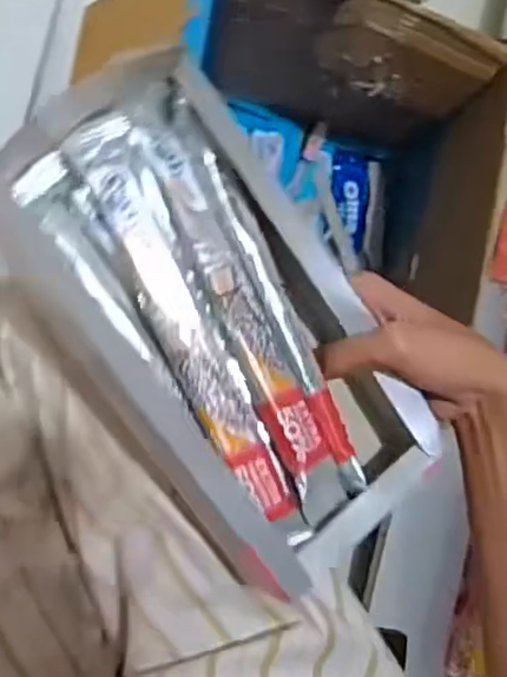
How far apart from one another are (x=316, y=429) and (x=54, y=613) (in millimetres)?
217

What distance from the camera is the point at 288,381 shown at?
381 millimetres

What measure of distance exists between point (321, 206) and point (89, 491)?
584mm

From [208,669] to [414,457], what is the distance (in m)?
0.165

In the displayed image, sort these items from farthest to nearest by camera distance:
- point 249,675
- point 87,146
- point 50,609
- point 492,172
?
point 492,172
point 50,609
point 249,675
point 87,146

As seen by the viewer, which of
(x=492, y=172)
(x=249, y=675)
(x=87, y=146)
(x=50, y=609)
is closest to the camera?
(x=87, y=146)

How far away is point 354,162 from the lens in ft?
3.151

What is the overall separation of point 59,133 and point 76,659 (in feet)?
1.024

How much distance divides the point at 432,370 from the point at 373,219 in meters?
0.575

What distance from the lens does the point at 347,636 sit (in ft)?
1.471

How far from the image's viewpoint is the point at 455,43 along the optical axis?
0.680 m

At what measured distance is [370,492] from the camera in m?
0.392

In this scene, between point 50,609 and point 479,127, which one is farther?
point 479,127

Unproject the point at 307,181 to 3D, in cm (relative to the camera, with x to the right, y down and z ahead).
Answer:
(6.4, -19.0, 93.6)

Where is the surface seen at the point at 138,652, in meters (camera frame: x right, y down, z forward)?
(-0.068, 0.185, 0.440)

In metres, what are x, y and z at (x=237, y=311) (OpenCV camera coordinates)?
(-0.008, -0.013, 0.375)

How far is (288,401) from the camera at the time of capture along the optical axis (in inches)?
14.89

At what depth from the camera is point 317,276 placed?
0.381m

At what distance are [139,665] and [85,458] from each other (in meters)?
0.127

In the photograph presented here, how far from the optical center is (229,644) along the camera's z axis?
425mm

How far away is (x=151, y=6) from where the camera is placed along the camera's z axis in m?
0.661

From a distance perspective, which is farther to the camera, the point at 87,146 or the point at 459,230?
the point at 459,230

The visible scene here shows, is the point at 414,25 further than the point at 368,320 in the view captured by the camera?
Yes
